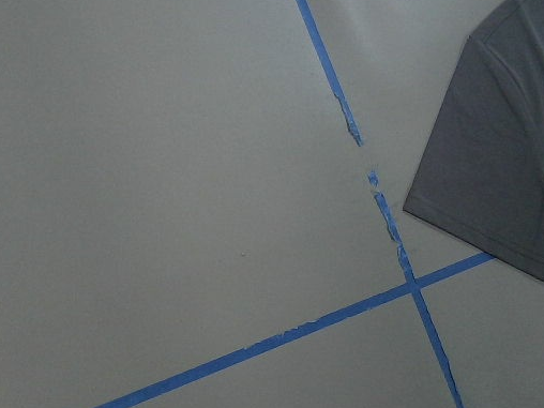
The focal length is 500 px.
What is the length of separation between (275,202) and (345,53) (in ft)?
0.577

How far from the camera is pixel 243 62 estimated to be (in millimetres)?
484

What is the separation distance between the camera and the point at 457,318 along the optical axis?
467 mm

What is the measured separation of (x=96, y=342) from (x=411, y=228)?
0.299m

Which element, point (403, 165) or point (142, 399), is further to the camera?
point (403, 165)

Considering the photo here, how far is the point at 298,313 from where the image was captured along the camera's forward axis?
1.449 feet

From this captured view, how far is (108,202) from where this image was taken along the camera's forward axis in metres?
0.434

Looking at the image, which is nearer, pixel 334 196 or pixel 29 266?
pixel 29 266

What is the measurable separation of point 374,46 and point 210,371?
355 mm

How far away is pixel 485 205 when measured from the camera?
1.633 ft

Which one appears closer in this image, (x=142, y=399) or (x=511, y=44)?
(x=142, y=399)

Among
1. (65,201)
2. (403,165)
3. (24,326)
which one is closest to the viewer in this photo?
(24,326)

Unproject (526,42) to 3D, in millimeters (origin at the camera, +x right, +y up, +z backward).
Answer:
(287, 182, -552)

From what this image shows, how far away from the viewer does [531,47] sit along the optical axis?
0.552 meters

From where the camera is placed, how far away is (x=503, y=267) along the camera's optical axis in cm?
48.7

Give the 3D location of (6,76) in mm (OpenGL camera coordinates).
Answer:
(-232, 112, -441)

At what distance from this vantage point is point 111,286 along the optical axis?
0.419 m

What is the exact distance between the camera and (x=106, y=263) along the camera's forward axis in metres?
0.422

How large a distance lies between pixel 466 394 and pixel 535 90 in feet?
1.090

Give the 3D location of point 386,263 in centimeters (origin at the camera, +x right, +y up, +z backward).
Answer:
(10.7, -5.6, -46.6)

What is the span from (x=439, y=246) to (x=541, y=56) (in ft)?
0.855

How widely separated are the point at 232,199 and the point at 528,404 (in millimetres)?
336

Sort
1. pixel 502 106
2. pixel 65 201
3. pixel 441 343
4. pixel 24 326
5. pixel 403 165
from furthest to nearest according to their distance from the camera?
pixel 502 106 → pixel 403 165 → pixel 441 343 → pixel 65 201 → pixel 24 326
